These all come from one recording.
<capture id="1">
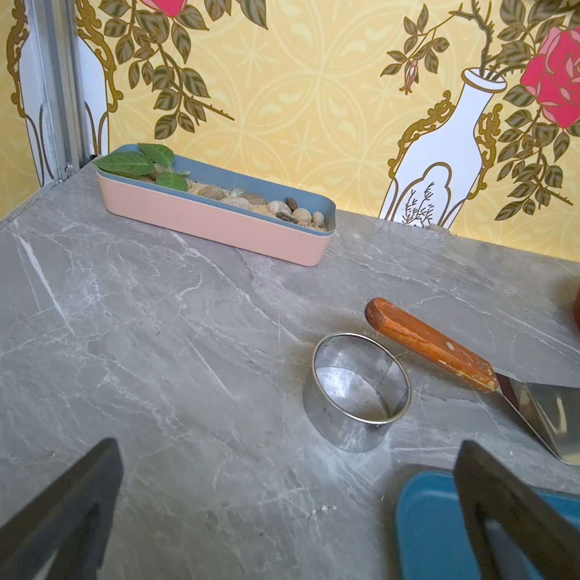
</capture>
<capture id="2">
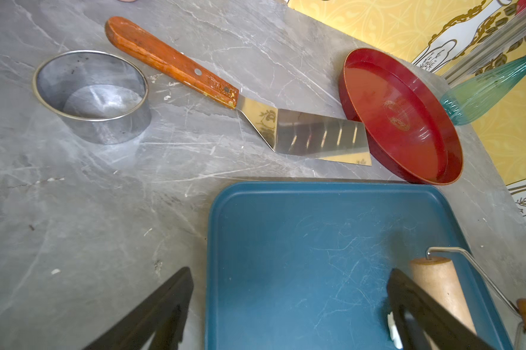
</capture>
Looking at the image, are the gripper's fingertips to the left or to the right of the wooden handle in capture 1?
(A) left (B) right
(A) left
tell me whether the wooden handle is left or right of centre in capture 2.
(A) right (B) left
(B) left
